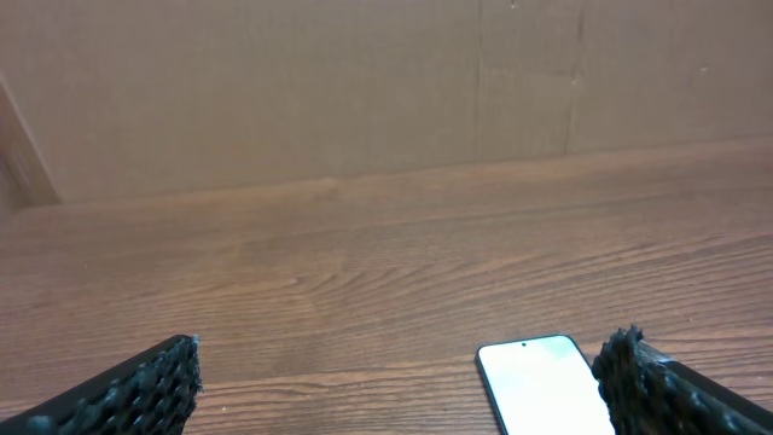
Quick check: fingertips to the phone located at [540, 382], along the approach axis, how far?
4.8 inches
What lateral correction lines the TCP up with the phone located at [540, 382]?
4.2 inches to the right
